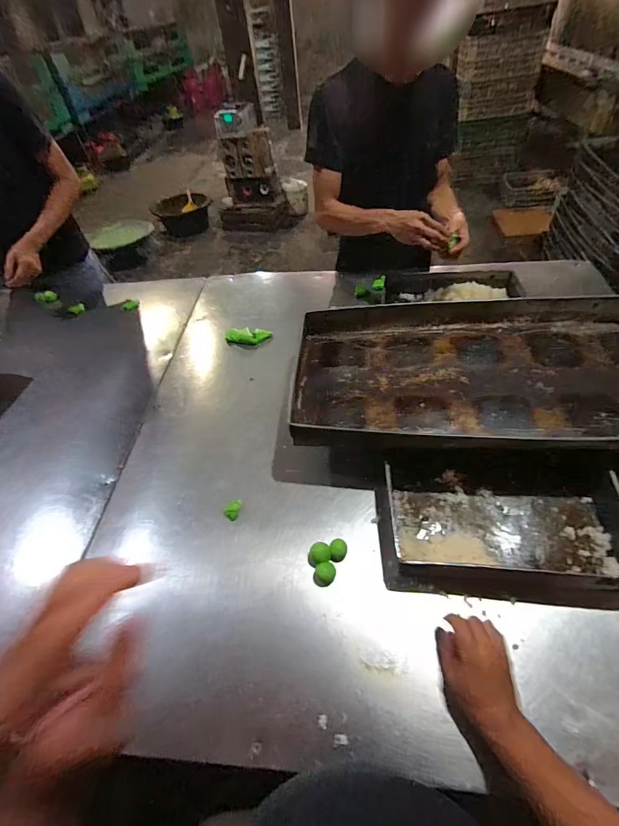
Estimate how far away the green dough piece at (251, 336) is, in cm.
104.5
